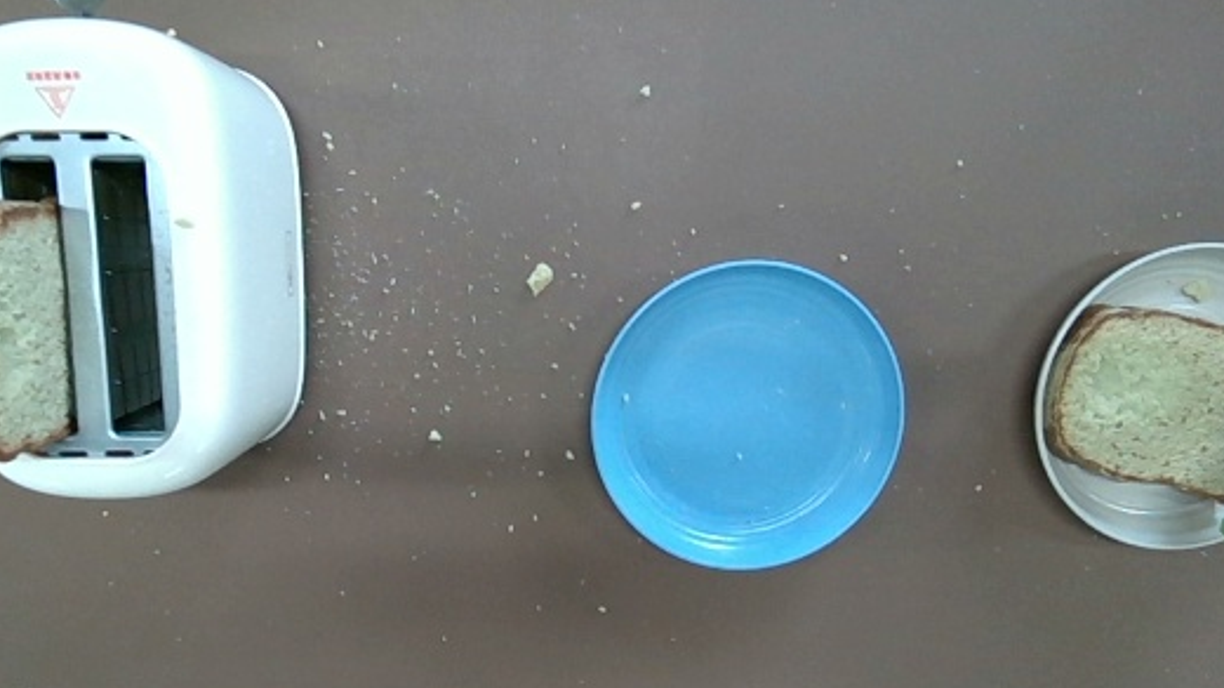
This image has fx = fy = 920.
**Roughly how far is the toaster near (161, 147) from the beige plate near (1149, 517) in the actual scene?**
63.8 cm.

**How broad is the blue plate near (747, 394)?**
19.8 cm.

